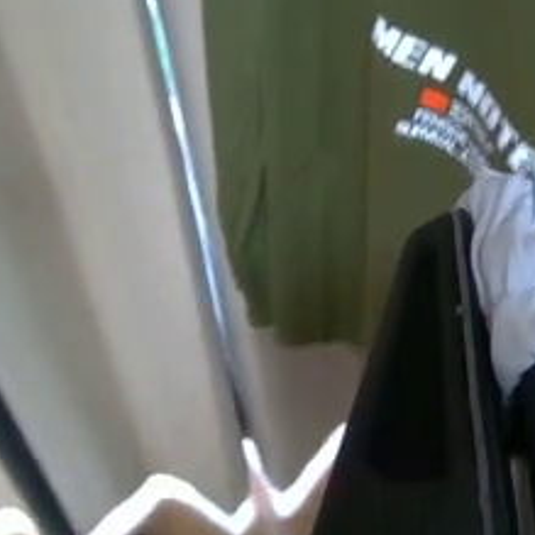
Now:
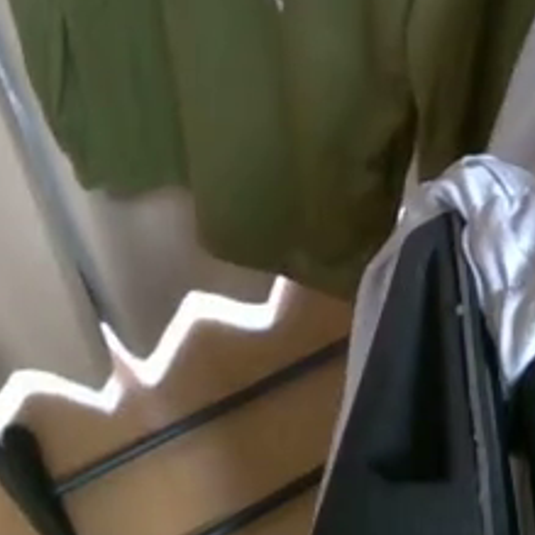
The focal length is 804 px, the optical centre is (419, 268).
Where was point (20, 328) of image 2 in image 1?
[166, 429]
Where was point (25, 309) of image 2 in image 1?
[175, 422]
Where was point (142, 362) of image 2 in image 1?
[280, 492]
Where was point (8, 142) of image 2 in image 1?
[187, 272]
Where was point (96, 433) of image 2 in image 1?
out of view
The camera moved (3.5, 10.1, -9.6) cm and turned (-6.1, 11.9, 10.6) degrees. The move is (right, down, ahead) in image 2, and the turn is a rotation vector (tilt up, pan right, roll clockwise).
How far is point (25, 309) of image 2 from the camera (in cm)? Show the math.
Match in image 1: (175, 422)
Lens distortion: small
With the camera's turn undone = (175, 422) rotated by (6.1, -11.9, -10.6) degrees = (13, 405)
Shift in y = 405 - 309 = 96 px
Pixels from centre = 405 - 268 = 137 px
Depth = (focal length × move down - pixels from centre × move ahead) / shift = (804 × 10.1 - 137 × (-9.6)) / 96 = (8120.4 - (-1315.2)) / 96 = 9435.6 / 96 = 98.3 cm
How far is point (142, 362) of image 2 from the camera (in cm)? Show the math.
Match in image 1: (280, 492)
Lens distortion: small
With the camera's turn undone = (280, 492) rotated by (6.1, -11.9, -10.6) degrees = (144, 450)
Shift in y = 450 - 362 = 88 px
Pixels from centre = 450 - 268 = 182 px
Depth = (focal length × move down - pixels from centre × move ahead) / shift = (804 × 10.1 - 182 × (-9.6)) / 88 = (8120.4 - (-1747.2)) / 88 = 9867.6 / 88 = 112.1 cm
